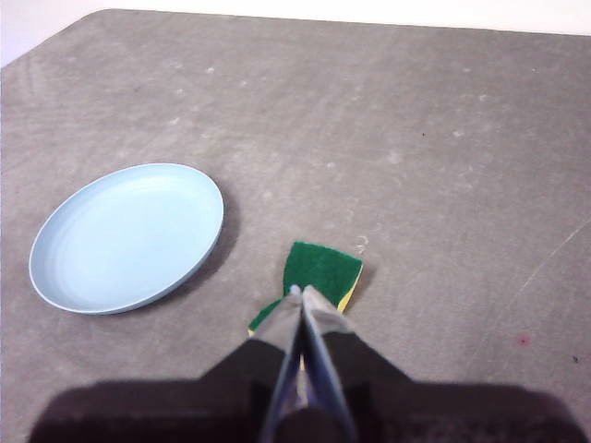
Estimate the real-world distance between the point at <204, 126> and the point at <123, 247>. approx 221 millimetres
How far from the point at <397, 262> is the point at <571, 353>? About 152 millimetres.
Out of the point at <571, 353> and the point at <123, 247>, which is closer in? The point at <571, 353> sits closer.
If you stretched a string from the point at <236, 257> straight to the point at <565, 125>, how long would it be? Looks like 413 millimetres.
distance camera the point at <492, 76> About 581 millimetres.
